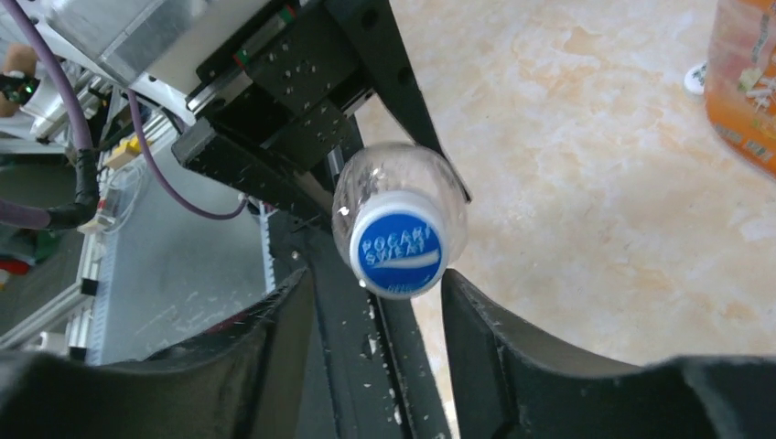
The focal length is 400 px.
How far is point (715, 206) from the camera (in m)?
0.27
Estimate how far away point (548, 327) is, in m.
0.30
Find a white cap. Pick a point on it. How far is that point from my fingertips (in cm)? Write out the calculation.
Where the fingertips would meet: at (377, 276), depth: about 14.9 cm
White cap: at (400, 253), depth: about 11.5 cm
Ahead = object depth - fingertip depth = 11.5 - 14.9 = -3.4 cm
Right of the fingertips: about 0.7 cm
Down from the fingertips: about -1.1 cm
Straight-line distance = sqrt(ahead^2 + right^2 + down^2) = sqrt((-3.4)^2 + 0.7^2 + (-1.1)^2) = 3.6 cm
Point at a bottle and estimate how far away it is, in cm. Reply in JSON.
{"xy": [400, 201], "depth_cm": 11.6}
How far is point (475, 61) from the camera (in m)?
0.43
